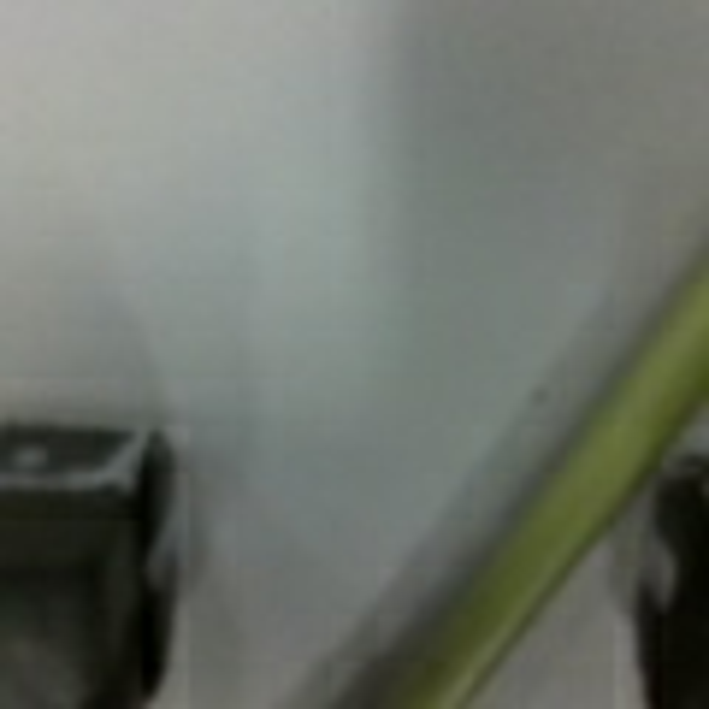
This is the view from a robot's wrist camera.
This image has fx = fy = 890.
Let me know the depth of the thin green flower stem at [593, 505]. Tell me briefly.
Maybe 57 millimetres.
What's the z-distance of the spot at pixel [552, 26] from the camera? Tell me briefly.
54 millimetres.
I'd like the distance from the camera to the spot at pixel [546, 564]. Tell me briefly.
Close to 58 millimetres.
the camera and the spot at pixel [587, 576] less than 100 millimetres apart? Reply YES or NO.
YES.
